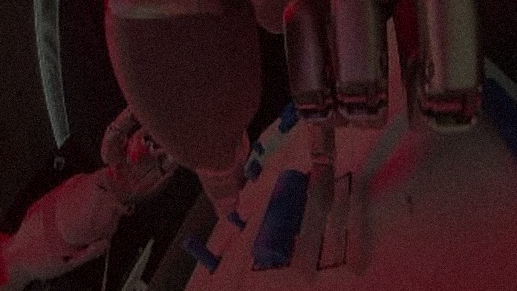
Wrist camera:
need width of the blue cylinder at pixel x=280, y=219 27 millimeters
